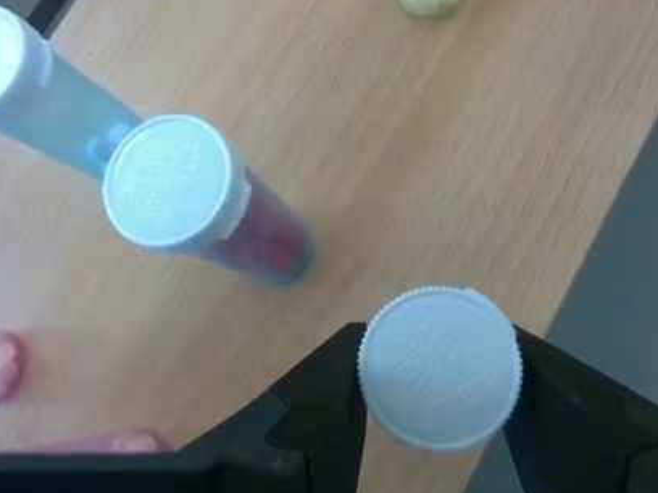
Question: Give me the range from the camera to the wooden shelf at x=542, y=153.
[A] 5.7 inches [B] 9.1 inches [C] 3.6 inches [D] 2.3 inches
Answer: A

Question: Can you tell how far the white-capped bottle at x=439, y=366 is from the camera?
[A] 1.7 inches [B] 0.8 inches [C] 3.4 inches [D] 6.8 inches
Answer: C

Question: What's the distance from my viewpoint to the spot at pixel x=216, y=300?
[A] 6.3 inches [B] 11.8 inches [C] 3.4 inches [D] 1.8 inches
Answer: A

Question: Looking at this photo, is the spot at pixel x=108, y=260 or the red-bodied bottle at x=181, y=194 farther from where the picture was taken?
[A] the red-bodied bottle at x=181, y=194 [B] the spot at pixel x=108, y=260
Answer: B

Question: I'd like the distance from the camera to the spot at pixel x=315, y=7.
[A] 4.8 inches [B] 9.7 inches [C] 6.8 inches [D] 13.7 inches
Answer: C

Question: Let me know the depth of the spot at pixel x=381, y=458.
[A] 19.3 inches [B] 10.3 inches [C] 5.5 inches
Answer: C

